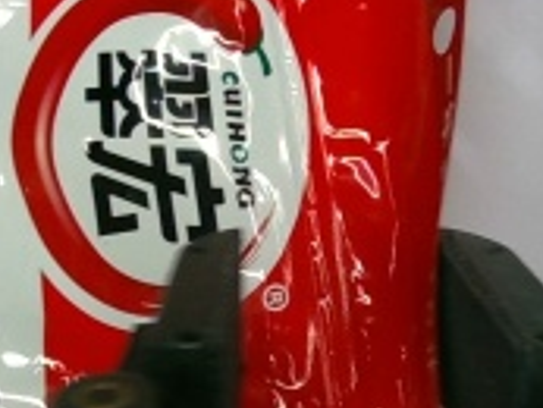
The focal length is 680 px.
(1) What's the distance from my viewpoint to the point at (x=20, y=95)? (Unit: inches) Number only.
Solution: 5.9
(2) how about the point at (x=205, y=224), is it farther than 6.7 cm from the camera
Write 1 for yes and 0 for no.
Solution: 1
